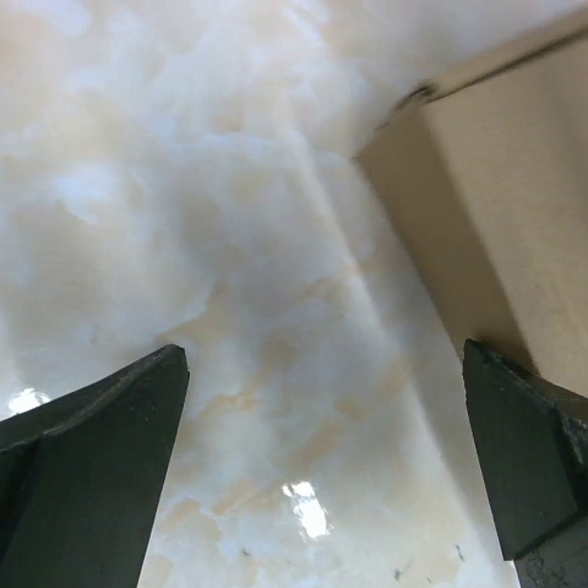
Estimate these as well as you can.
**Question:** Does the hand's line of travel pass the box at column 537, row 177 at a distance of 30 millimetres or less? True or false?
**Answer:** False

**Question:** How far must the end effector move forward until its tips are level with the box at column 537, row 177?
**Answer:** Looks like 1.6 centimetres.

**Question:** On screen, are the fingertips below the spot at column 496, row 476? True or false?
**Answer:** False.

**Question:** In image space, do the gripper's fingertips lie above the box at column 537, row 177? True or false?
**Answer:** False.

